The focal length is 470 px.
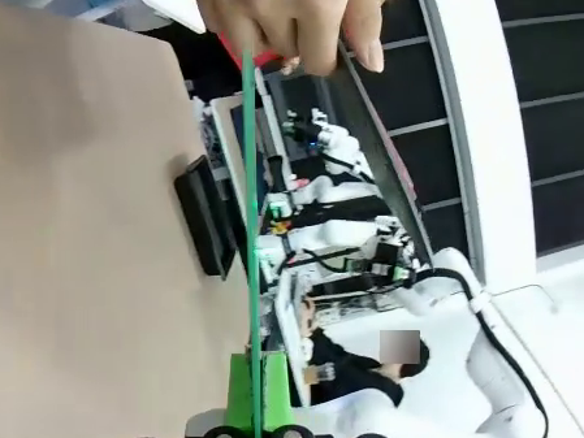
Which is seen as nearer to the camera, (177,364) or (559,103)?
(177,364)

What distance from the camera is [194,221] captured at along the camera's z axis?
0.70m

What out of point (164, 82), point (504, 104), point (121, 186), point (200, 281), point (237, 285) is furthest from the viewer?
point (504, 104)

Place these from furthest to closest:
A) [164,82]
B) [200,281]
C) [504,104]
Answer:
[504,104], [164,82], [200,281]

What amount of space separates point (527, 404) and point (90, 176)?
925 mm

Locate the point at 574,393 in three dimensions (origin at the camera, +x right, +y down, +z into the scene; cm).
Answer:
(229.8, 134.3, 313.1)

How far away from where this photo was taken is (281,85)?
180.82 inches

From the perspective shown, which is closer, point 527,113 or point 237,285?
point 237,285

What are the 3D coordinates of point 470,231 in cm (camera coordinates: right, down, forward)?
(195.4, 12.1, 491.8)

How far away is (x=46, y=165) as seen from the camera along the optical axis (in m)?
0.35

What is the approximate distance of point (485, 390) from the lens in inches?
37.23

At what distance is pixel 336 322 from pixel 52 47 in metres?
5.11

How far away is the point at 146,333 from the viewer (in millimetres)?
465

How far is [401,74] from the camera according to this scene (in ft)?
14.91

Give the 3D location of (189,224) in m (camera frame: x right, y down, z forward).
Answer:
(-0.155, 0.007, 0.700)

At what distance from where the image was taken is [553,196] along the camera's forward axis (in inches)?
190.11

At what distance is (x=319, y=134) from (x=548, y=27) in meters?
3.82

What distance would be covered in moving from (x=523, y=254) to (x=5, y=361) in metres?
5.28

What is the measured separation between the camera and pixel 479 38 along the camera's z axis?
410.5cm

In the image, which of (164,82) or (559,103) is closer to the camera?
(164,82)

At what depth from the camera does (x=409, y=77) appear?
4554 millimetres

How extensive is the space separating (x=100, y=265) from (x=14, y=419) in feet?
0.62

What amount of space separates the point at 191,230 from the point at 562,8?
204.57 inches
